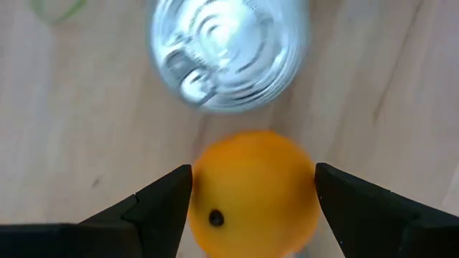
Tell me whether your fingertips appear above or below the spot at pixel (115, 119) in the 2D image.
below
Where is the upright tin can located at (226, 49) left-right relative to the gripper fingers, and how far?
1.3 cm left
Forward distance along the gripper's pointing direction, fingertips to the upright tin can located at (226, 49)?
about 3.8 cm
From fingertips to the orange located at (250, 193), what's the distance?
about 1.1 cm
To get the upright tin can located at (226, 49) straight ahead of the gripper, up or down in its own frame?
up
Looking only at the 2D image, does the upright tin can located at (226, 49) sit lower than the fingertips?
no
